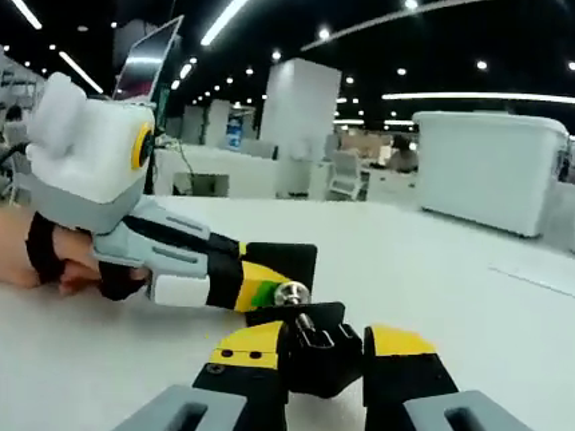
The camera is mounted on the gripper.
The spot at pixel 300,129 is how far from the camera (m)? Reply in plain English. 4.53 m or so.
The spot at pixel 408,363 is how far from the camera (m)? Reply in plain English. The camera is 0.07 m from the spot at pixel 408,363.
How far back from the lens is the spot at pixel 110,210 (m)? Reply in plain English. The depth is 0.11 m.
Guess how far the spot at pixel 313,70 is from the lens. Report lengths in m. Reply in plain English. I'd say 4.52 m.
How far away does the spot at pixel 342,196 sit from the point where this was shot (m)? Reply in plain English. Roughly 3.14 m.
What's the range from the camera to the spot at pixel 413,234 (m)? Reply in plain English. 0.48 m or so.
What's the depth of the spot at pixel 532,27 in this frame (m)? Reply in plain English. 1.78 m or so.
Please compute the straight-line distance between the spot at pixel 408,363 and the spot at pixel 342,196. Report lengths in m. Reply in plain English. About 3.13 m, straight-line.
